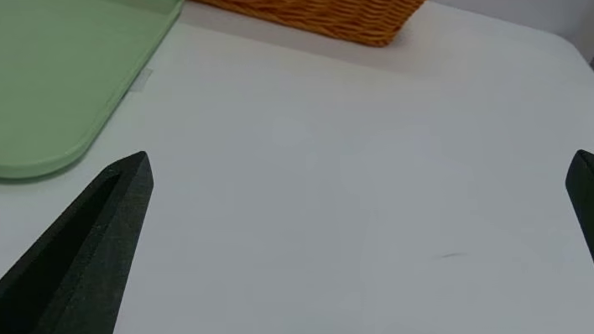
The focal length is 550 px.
Estimate depth: the point at (273, 266). Answer: Roughly 9.9 in
What's the distance to the point at (122, 101) from the camera position? Answer: Roughly 13.1 in
how far away is the point at (346, 202) from the camera in this shot Answer: Roughly 11.8 in
Range to the point at (61, 122)? Answer: Roughly 11.9 in
